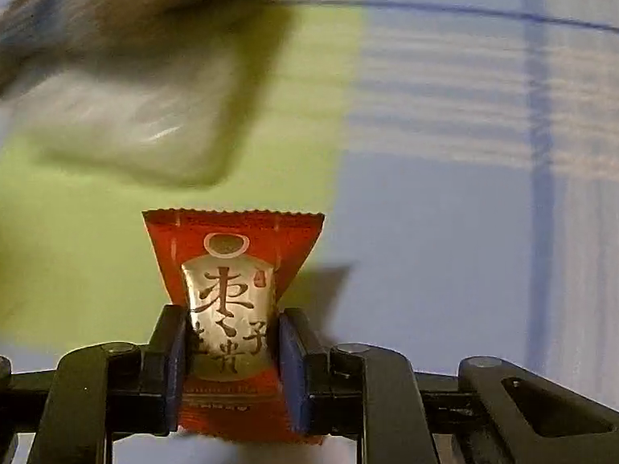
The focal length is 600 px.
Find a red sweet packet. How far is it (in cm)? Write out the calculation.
Location: (234, 305)
Edges: (231, 441), (233, 211)
Apparent size = √((233 − 231)² + (441 − 211)²) = 230 px
Physical size ≈ 5.5 cm
Depth = focal length × physical size ÷ apparent size = 600 × 5.5 ÷ 230 = 14.3 cm
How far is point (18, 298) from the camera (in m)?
0.213
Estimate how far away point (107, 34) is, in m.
0.198
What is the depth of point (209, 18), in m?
0.214
